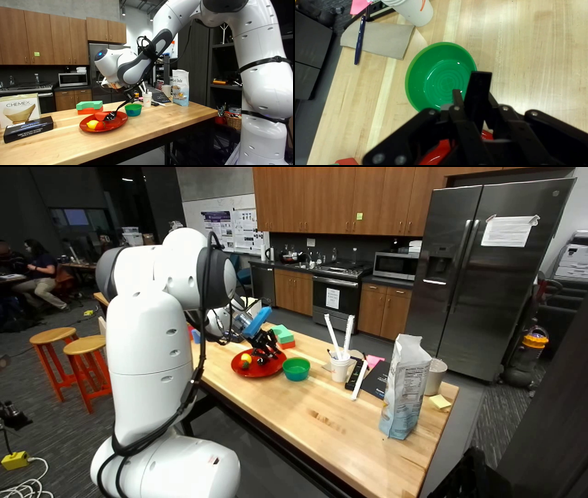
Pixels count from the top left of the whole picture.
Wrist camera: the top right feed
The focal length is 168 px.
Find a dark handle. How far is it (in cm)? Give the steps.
Position in the image: (358, 41)
Opposite edges: (356, 64), (363, 15)
Apparent size = √((363 - 356)² + (64 - 15)²) = 49 px
Actual size ≈ 13.6 cm
Distance from the camera = focal length · actual size / apparent size = 168 · 13.6 / 49 = 46.6 cm
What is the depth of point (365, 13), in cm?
45.8
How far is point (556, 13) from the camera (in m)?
0.268
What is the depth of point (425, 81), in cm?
30.6
